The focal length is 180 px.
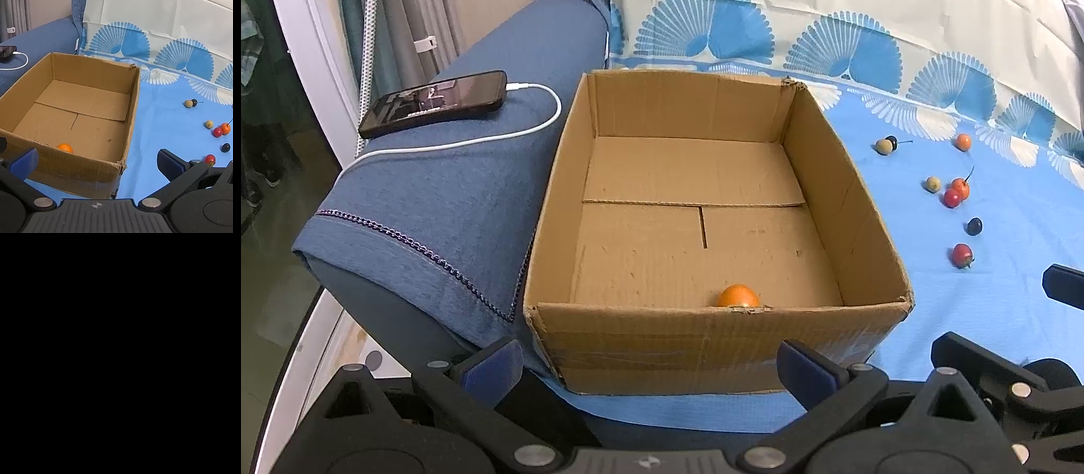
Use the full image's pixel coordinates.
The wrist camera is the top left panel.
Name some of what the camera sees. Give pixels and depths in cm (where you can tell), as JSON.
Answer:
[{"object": "open cardboard box", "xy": [131, 113]}, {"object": "patterned sheet", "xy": [173, 25], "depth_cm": 67.7}]

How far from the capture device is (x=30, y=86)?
452mm

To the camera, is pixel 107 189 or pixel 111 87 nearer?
pixel 107 189

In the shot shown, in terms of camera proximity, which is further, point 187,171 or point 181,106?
point 181,106

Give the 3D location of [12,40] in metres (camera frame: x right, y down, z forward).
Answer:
(-0.352, -0.259, 0.517)

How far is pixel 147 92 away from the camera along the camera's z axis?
644 mm

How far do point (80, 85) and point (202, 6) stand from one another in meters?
0.601

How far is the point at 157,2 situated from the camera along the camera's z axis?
647 mm

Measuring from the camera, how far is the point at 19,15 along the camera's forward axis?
0.891 metres

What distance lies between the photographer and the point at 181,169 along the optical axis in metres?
0.097

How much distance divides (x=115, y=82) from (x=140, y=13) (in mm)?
366

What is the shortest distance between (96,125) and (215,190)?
414 millimetres

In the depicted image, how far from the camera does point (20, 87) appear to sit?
40.5 cm

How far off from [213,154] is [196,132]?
8.9cm

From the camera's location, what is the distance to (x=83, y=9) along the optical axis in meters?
0.729

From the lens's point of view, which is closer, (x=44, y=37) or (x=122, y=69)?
(x=122, y=69)

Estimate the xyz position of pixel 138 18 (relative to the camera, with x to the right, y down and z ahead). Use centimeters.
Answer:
(10.1, -41.0, 69.6)

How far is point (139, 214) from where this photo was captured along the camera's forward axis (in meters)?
0.054
